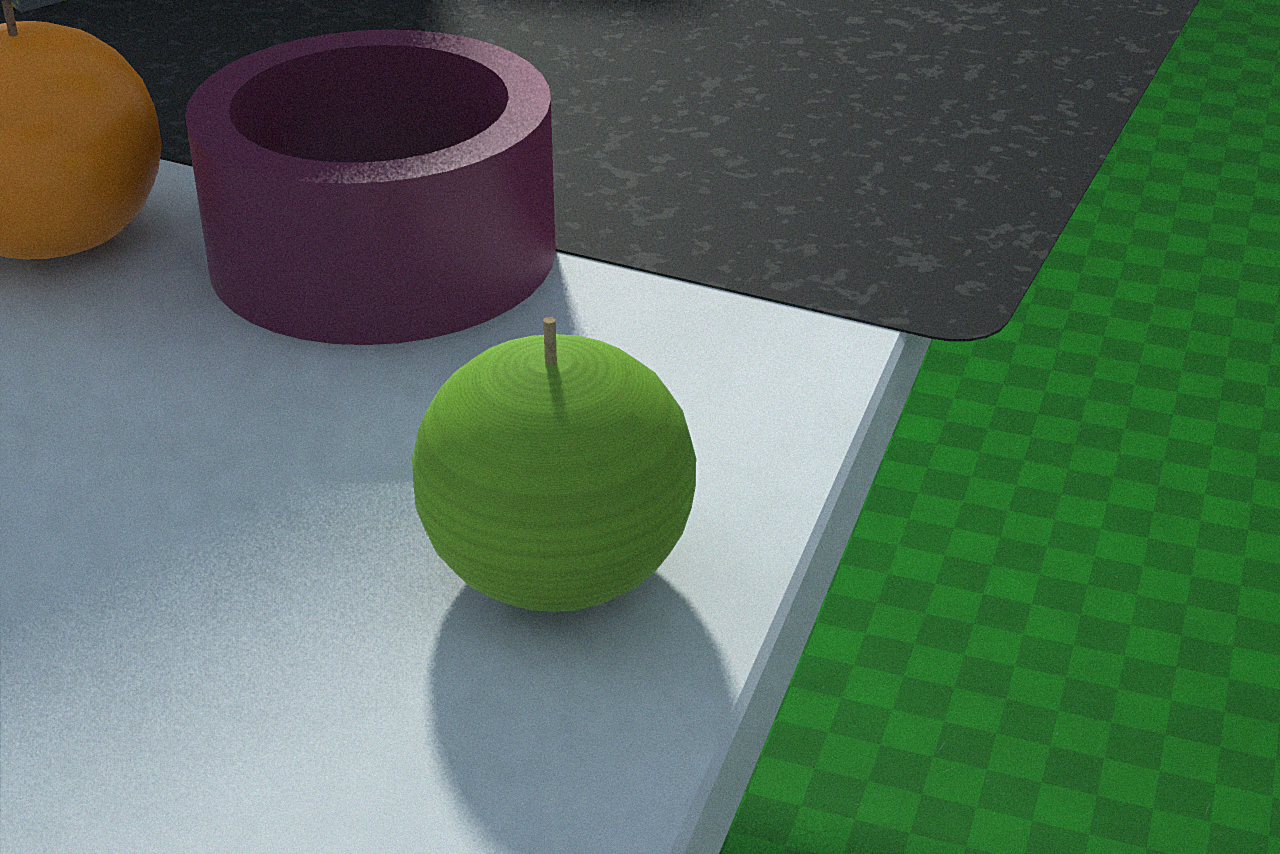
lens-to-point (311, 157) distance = 555mm.
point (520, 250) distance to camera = 508mm.
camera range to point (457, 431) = 382mm.
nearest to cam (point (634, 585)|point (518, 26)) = Point (634, 585).
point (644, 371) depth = 396mm.
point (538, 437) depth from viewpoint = 375mm.
